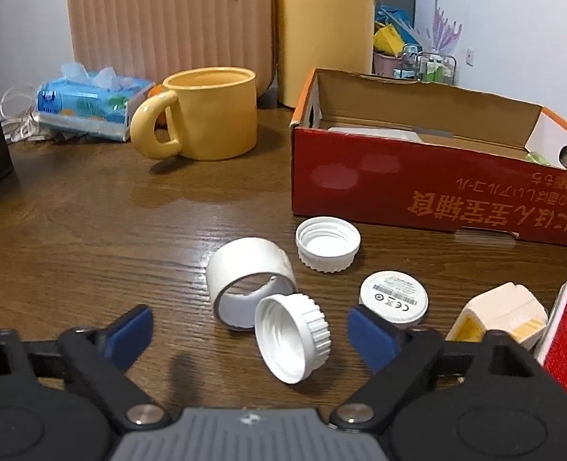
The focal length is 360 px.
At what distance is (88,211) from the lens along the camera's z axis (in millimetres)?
270

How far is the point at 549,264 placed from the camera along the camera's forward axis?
226mm

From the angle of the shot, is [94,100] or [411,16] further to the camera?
[411,16]

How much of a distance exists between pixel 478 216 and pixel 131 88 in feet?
1.273

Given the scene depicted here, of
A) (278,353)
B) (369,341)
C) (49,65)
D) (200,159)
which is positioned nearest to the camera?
(369,341)

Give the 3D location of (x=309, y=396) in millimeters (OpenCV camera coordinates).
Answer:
(13, 76, 153)

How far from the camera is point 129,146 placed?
0.375m

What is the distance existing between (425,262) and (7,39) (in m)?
3.646

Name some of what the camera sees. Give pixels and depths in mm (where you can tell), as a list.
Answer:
- peach case (172, 20): 401 mm
- red cardboard box (446, 194): 235 mm
- cream plug adapter (499, 316): 140 mm
- white tape ring (249, 280)
- yellow thermos (326, 16): 398 mm
- yellow mug (210, 114): 316 mm

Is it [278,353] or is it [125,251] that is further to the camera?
[125,251]

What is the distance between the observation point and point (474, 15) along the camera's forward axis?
142.6 centimetres

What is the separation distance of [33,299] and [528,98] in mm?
1519

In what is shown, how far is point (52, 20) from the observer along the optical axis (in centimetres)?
212.5

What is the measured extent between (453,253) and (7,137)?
1.910 ft

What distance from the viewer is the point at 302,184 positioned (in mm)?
251

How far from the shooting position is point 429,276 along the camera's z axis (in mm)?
219

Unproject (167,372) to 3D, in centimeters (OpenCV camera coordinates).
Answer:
(-5.5, 7.0, 15.9)

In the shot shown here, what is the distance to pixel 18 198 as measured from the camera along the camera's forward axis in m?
0.285
